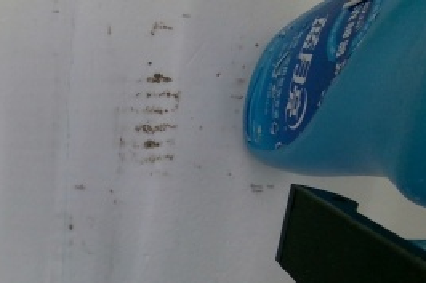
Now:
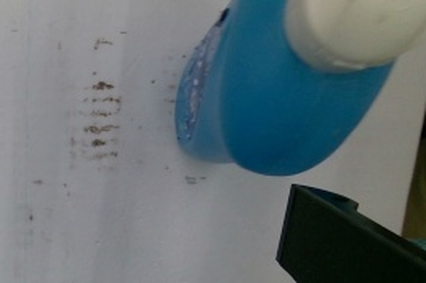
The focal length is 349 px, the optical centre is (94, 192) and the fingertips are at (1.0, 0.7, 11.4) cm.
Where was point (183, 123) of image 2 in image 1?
[264, 127]
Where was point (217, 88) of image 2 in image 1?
[379, 85]
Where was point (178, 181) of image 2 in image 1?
[242, 189]
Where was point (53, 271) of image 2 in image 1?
out of view
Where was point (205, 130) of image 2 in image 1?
[326, 142]
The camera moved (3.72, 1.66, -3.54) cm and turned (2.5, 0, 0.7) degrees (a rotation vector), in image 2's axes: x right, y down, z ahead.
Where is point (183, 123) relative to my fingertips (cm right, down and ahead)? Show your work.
Match in image 1: (264, 127)
Lens distortion: small
Without the rotation = (264, 127) rotated by (-2.5, 0, -0.7) degrees = (262, 141)
Parallax in x = 262 − 183 = 79 px
Pixels from centre = 262 − 94 = 168 px
Depth = (focal length × move right − pixels from centre × move ahead) ÷ parallax = (349 × 3.72 − 168 × (-3.54)) ÷ 79 = (1298.28 − (-594.72)) ÷ 79 = 1893 ÷ 79 = 24.0 cm
Right of the camera = (x − centre x) × depth ÷ focal length = (183 − 94) × 24.0 ÷ 349 = 6.1 cm
Down from the camera = (y − centre y) × depth ÷ focal length = (123 − 192) × 24.0 ÷ 349 = -4.7 cm
From the fingertips = (right, down, depth) − fingertips = (6.1, -4.7, 24.0) − (1.0, 0.7, 11.4) = (5.1, -5.4, 12.6) cm
Between the fingers? no
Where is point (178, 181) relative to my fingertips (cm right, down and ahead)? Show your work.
Match in image 1: (242, 189)
Lens distortion: small
Without the rotation = (242, 189) rotated by (-2.5, 0, -0.7) degrees = (242, 202)
Parallax in x = 242 − 178 = 64 px
Pixels from centre = 242 − 94 = 148 px
Depth = (focal length × move right − pixels from centre × move ahead) ÷ parallax = (349 × 3.72 − 148 × (-3.54)) ÷ 64 = (1298.28 − (-523.92)) ÷ 64 = 1822.2 ÷ 64 = 28.5 cm
Right of the camera = (x − centre x) × depth ÷ focal length = (178 − 94) × 28.5 ÷ 349 = 6.9 cm
Down from the camera = (y − centre y) × depth ÷ focal length = (181 − 192) × 28.5 ÷ 349 = -0.9 cm
From the fingertips = (right, down, depth) − fingertips = (6.9, -0.9, 28.5) − (1.0, 0.7, 11.4) = (5.9, -1.6, 17.1) cm
Between the fingers? no
